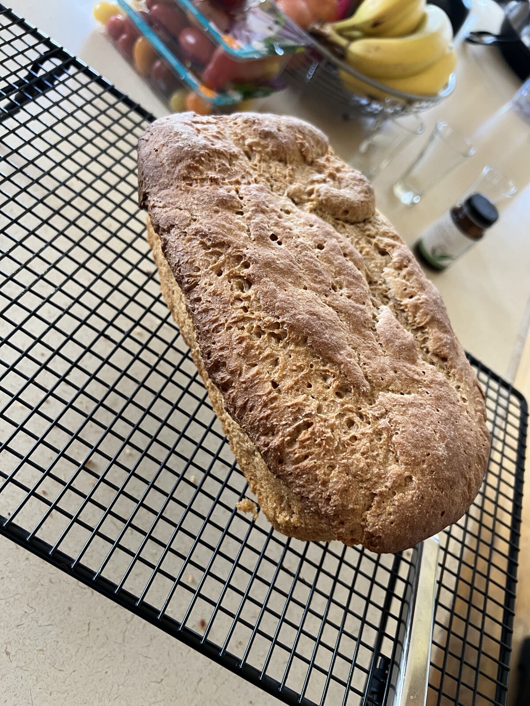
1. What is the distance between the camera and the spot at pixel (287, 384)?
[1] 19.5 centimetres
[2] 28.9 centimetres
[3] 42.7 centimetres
3
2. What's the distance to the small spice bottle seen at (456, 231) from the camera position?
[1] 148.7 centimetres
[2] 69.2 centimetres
2
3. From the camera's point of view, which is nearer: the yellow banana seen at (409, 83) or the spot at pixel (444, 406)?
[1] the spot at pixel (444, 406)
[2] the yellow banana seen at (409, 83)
1
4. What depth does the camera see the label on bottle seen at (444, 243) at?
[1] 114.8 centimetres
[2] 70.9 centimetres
2
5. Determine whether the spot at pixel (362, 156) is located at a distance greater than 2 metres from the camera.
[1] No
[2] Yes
1
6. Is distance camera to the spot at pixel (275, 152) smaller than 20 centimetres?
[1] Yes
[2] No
2
